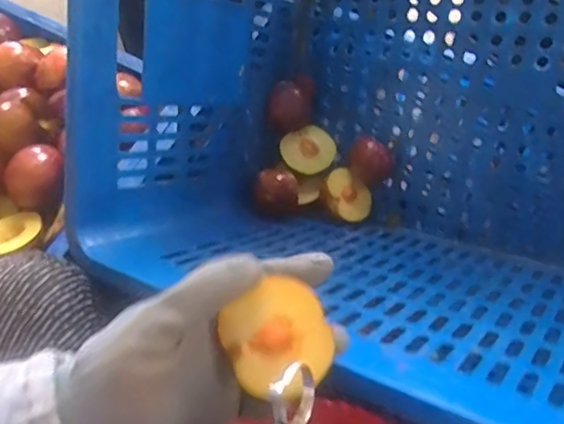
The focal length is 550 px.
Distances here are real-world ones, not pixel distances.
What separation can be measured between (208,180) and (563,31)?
36.4 cm

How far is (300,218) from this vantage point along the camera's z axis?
0.602m

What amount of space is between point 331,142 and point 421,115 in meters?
0.105

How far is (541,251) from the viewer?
1.726 feet

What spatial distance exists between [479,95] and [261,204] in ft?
0.806

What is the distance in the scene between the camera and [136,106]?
47.2 centimetres

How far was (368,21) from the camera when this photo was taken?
60.0 cm

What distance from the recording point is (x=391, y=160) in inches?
23.33

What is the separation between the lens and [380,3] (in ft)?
1.933

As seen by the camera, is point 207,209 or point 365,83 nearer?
point 207,209

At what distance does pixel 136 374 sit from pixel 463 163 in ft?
1.381

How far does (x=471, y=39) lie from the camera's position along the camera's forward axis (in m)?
0.544

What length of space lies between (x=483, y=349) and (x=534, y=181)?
234mm

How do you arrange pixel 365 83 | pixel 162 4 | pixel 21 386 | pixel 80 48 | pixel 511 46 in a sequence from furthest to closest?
pixel 365 83, pixel 511 46, pixel 162 4, pixel 80 48, pixel 21 386

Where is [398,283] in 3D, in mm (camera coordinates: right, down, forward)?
(96, 58, 453)

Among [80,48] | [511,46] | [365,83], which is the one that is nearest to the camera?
[80,48]

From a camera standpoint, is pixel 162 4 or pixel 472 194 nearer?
pixel 162 4

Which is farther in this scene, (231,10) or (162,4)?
(231,10)

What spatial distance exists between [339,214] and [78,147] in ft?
0.921

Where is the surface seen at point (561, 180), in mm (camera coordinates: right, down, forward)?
(259, -29, 512)

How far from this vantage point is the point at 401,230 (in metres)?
0.591

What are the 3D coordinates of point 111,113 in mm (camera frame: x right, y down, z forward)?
(-140, -81, 452)

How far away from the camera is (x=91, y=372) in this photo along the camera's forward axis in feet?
0.823
